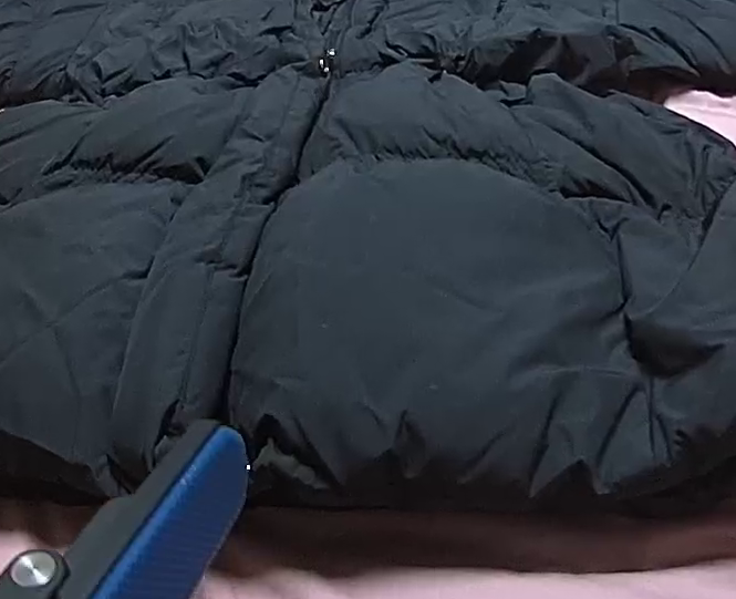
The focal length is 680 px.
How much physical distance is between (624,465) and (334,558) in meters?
0.12

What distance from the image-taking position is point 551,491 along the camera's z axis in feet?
0.76

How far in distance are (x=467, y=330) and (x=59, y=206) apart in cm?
22.9

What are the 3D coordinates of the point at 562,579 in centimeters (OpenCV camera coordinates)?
(6.7, 10.7, 23.4)

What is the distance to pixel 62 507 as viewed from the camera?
283 mm

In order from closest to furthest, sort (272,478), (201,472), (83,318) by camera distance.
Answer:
(201,472) < (272,478) < (83,318)

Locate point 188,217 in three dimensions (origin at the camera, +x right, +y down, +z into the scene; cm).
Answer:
(-8.5, -3.6, 31.1)

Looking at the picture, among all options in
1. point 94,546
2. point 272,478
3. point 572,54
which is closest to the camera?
point 94,546

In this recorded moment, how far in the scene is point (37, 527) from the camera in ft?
0.90

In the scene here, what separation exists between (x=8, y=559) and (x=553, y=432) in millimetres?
242

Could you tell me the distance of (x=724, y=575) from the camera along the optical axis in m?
0.23

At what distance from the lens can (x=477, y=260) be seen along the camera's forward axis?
0.28 metres

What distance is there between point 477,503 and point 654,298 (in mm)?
123

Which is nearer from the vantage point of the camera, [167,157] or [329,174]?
[329,174]

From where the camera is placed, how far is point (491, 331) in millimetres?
256

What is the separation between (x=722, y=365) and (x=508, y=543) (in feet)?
0.36

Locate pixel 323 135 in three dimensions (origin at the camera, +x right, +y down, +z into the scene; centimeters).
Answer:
(-2.6, -8.9, 36.8)

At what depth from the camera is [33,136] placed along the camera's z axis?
1.398 ft

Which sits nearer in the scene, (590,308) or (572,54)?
(590,308)

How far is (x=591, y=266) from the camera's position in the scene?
0.30m

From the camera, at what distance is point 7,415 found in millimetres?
253

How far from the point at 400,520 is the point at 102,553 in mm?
200

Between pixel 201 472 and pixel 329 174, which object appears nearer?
pixel 201 472
